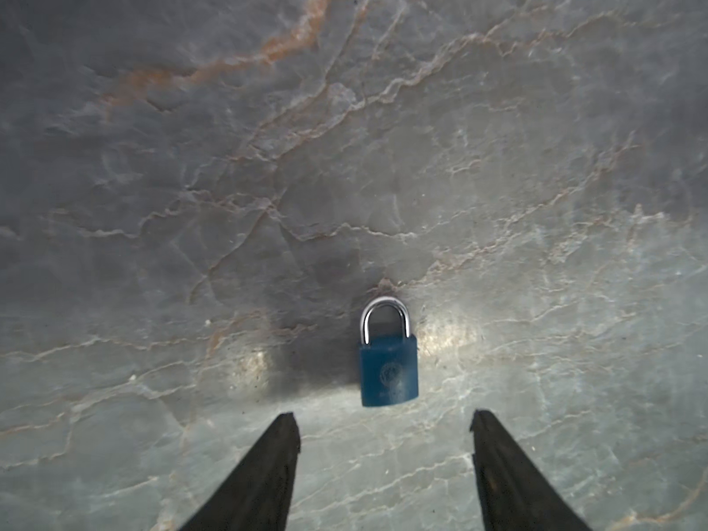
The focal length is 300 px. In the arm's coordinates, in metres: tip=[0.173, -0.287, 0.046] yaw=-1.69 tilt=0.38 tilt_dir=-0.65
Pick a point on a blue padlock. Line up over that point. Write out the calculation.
Blue padlock: pixel (390, 352)
Going straight down, the gripper lands at: (363, 387)
Offset right in the image ≈ 0.010 m
Offset up in the image ≈ 0.013 m
Image right, in the arm's axes = (cos(yaw), sin(yaw)) = (cos(-1.69), sin(-1.69)) = (-0.119, -0.993)
Image up, in the arm's axes = (-sin(yaw), cos(yaw)) = (0.993, -0.119)
Move = offset right × image right + offset up × image up = 0.010 × (-0.119, -0.993) + 0.013 × (0.993, -0.119) = (0.012, -0.011) m
Goal = tip + move = (0.173, -0.287) + (0.012, -0.011) = (0.185, -0.298) m
Distance to move = √(0.012² + (-0.011)²) = 0.016 m
Lined up before moving (within 0.02 m)? 0.016 < 0.02, so yes
